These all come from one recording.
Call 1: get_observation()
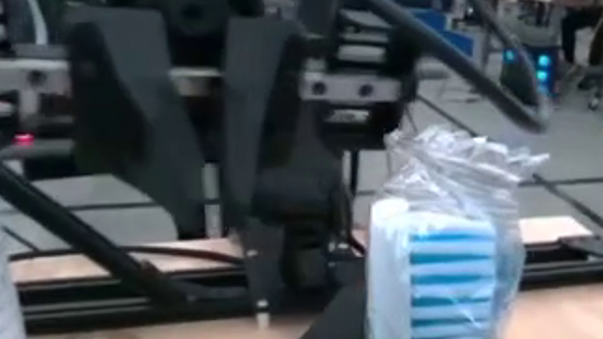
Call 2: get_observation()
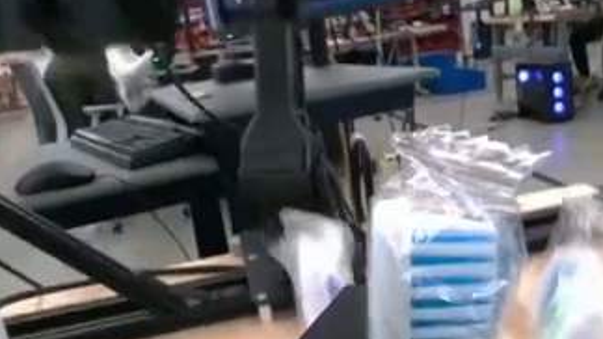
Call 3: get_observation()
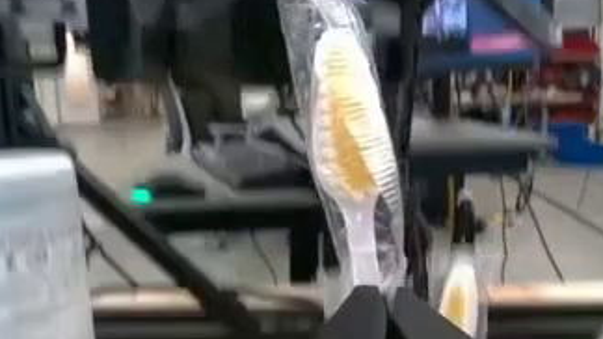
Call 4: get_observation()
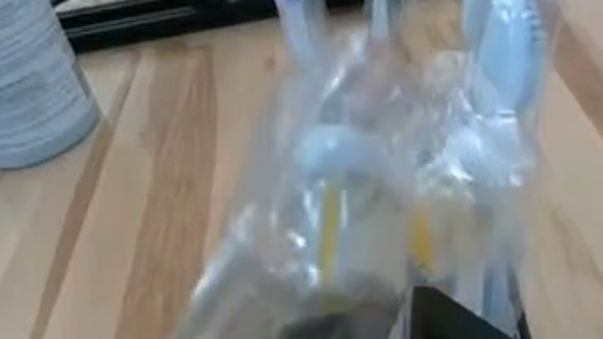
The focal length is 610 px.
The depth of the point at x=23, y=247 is 41.3 cm.
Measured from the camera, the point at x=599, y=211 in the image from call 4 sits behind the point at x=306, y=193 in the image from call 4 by 21.2 cm.
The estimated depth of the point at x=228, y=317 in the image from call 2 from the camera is 59.0 cm.
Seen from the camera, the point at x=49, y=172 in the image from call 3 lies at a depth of 41.9 cm.
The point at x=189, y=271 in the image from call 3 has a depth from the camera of 59.5 cm.
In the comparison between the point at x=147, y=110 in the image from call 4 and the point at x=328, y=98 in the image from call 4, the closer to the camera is the point at x=328, y=98 in the image from call 4.
